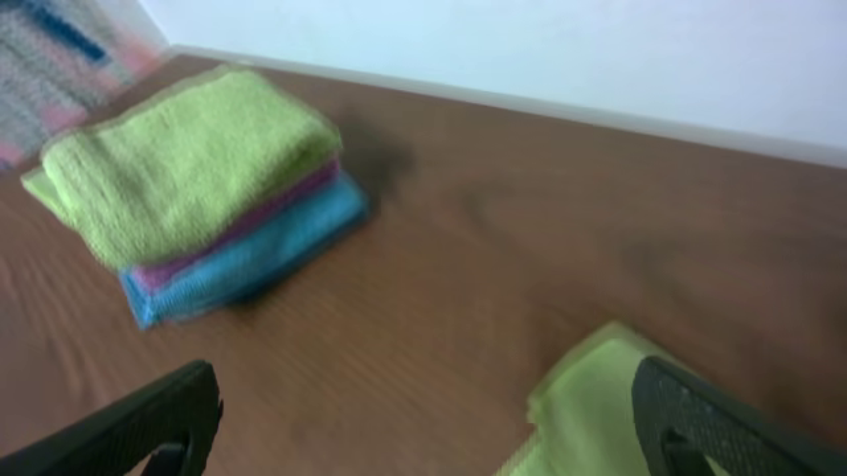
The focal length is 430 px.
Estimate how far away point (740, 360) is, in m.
0.19
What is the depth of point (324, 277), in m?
0.29
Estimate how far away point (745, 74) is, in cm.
24.7
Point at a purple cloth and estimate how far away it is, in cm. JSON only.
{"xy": [151, 277], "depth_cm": 24.3}
